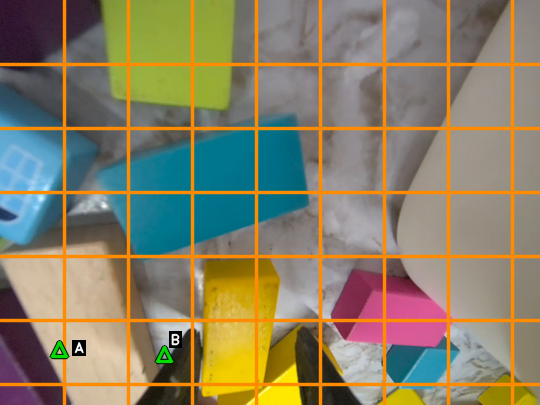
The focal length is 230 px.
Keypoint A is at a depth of 7.0 cm.
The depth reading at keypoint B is 10.0 cm.
